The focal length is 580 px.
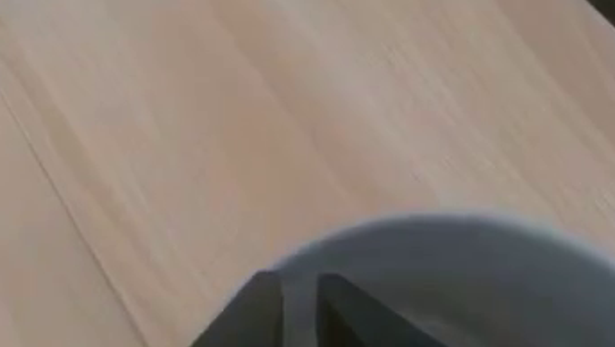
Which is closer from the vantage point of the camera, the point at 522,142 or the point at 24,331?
the point at 522,142

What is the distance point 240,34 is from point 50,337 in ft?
0.509

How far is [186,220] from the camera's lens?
0.210 meters

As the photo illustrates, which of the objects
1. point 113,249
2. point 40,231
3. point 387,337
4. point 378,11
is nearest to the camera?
point 387,337

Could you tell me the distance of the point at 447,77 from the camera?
22.3cm

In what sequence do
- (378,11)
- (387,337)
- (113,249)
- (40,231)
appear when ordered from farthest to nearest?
(40,231), (378,11), (113,249), (387,337)

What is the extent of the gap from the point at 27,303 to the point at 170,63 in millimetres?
128

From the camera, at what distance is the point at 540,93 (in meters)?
0.218

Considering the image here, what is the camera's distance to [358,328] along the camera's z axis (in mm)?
83

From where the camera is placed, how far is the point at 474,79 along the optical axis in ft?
0.728

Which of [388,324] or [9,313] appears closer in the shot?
[388,324]

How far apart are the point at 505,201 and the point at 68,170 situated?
0.160 m

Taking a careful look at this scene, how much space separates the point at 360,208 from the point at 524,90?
0.072 m

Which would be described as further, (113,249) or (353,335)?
(113,249)

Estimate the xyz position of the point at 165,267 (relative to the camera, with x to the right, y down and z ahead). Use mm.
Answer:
(-52, 34, 204)

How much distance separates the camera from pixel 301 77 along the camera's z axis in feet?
0.743

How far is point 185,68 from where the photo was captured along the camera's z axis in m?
0.229

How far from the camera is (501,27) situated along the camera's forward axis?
0.227 meters

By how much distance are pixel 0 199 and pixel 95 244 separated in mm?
91

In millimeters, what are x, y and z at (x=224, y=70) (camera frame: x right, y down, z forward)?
(-33, -40, 228)

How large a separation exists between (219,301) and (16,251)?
4.69 inches

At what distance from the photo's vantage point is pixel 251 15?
23.6cm

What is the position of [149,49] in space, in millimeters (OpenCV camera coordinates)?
(-64, -50, 232)
